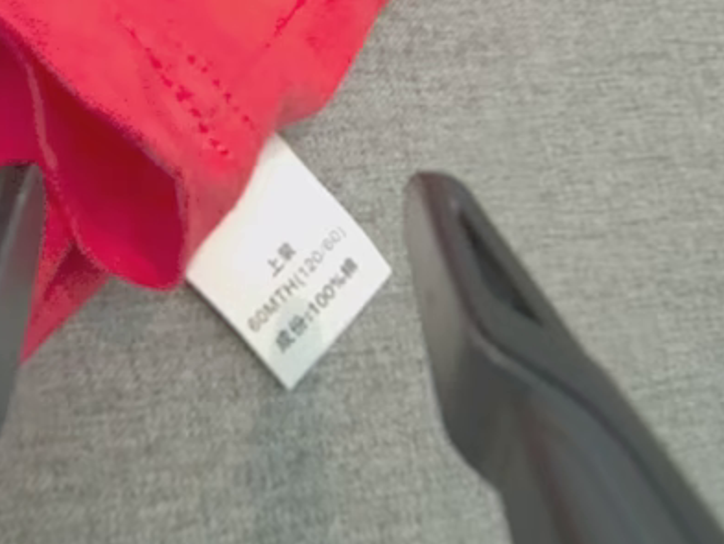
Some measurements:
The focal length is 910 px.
[INFO] farther-by the white care label @ <286, 266> vs the spot at <151, 279>: 0.9 inches
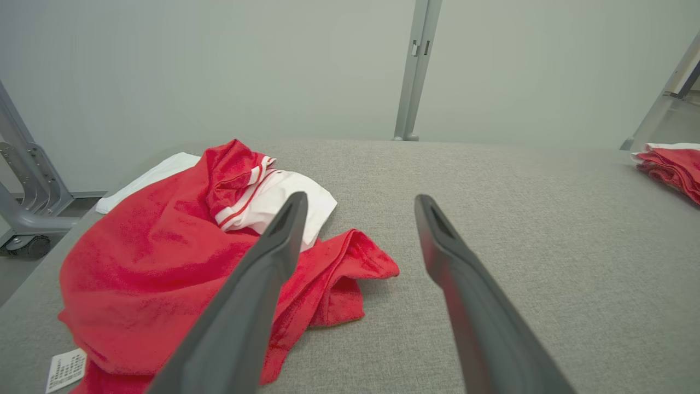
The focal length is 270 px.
[INFO] farther-by the spot at <155, 133> vs the garment @ <153, 273>: 18.9 inches
